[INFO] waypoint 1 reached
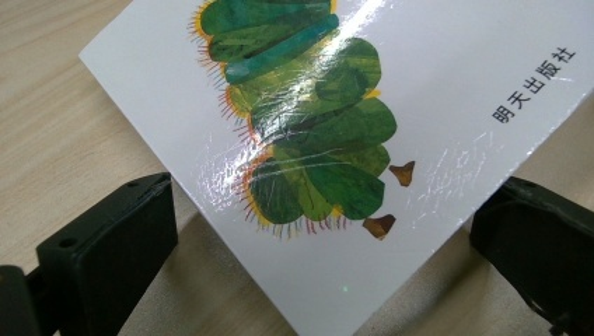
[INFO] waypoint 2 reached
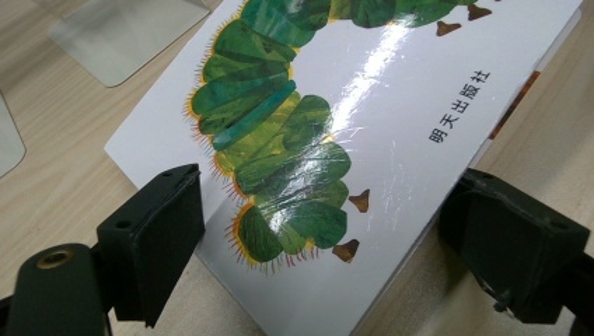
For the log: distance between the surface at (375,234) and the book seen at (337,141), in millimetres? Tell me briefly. 28 millimetres or so.
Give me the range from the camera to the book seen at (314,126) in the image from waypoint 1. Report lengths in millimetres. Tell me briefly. The depth is 82 millimetres.
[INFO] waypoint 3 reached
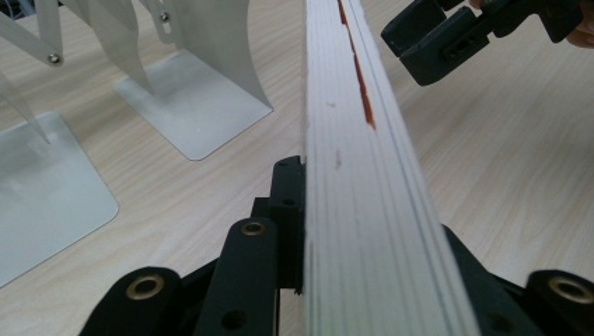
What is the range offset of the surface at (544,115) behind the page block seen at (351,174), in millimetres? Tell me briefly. Estimated 207 millimetres.
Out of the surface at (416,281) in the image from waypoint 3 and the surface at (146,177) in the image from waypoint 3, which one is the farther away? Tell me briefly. The surface at (146,177) in the image from waypoint 3 is the more distant one.
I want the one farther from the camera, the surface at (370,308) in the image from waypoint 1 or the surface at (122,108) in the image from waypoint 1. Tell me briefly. The surface at (122,108) in the image from waypoint 1 is more distant.
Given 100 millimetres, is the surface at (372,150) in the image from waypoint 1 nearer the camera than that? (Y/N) Y
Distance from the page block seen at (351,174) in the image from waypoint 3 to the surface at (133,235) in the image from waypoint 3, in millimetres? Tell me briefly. Estimated: 178 millimetres.
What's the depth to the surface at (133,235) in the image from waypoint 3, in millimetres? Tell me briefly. 197 millimetres from the camera.
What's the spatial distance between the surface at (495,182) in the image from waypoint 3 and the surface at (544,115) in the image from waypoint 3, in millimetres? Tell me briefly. Looks like 109 millimetres.
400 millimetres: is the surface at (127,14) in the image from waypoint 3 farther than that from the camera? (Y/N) N
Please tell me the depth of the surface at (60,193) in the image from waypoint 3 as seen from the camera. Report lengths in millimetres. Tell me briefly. Around 214 millimetres.
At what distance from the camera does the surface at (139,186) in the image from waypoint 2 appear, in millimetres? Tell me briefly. It's roughly 108 millimetres from the lens.
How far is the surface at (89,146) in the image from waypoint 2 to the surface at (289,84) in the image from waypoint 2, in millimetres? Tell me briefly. Looks like 131 millimetres.
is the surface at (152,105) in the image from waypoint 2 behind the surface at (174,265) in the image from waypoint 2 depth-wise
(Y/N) Y
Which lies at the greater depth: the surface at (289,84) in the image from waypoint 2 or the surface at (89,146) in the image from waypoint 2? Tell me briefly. The surface at (89,146) in the image from waypoint 2 is the more distant one.
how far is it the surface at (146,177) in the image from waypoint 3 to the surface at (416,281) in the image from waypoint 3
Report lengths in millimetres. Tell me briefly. My estimate is 217 millimetres.
